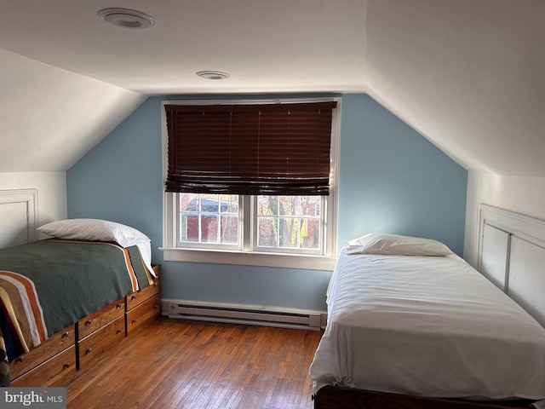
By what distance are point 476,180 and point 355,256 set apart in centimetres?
113

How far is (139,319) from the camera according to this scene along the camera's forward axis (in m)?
3.65

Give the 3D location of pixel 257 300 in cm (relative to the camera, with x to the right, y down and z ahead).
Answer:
(-14, 89, 390)

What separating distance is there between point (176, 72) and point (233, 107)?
0.97 meters

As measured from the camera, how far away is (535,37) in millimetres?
957

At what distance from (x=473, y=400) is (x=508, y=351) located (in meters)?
0.25

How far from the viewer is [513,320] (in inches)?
72.5

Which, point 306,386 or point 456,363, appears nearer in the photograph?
point 456,363

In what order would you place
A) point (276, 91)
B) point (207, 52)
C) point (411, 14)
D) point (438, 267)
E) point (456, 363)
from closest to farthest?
point (411, 14) → point (456, 363) → point (207, 52) → point (438, 267) → point (276, 91)

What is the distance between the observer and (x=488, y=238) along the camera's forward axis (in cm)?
296

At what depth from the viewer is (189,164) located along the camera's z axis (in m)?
3.89

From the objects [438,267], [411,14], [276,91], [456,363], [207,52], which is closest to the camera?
[411,14]

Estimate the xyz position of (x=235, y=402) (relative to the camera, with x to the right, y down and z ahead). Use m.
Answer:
(-0.23, 1.21, 2.58)

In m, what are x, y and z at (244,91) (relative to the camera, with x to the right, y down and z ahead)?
(-0.24, -0.96, 3.57)

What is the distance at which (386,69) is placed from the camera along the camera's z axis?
2.23 m

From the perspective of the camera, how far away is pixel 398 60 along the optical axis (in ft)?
6.19

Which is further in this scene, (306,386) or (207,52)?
(306,386)

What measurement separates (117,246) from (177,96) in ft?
4.84

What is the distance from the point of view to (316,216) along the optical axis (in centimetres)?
381

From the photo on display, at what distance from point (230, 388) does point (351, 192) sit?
186 cm

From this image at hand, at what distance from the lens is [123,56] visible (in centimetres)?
244

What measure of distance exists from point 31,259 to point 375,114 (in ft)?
9.44

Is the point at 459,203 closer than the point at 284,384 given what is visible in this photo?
No
